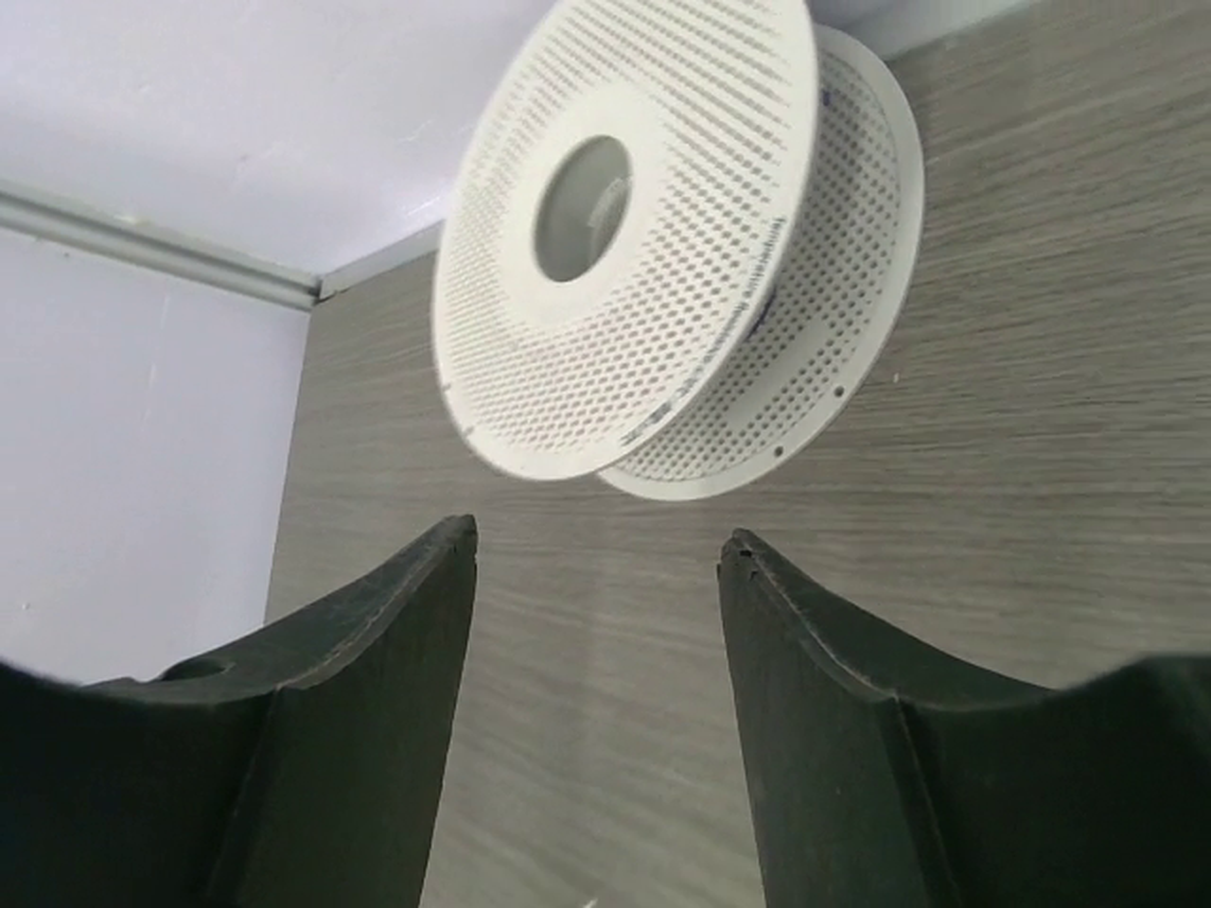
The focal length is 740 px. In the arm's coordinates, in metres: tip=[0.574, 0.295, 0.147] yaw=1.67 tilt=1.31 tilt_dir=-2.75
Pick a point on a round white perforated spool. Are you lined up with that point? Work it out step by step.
Round white perforated spool: pixel (784, 386)
Spot straight below the gripper: (887, 593)
Gap right in the picture ≈ -0.029 m
Gap up in the picture ≈ 0.075 m
Picture right, in the arm's axes = (cos(yaw), sin(yaw)) = (cos(1.67), sin(1.67)) = (-0.099, 0.995)
Picture up, in the arm's axes = (-sin(yaw), cos(yaw)) = (-0.995, -0.099)
Move = gap right × picture right + gap up × picture up = -0.029 × (-0.099, 0.995) + 0.075 × (-0.995, -0.099) = (-0.072, -0.036) m
New position = tip + move = (0.574, 0.295) + (-0.072, -0.036) = (0.502, 0.259) m
Distance to move = √((-0.072)² + (-0.036)²) = 0.080 m
Lined up (within 0.02 m)? 0.080 ≥ 0.02, so no
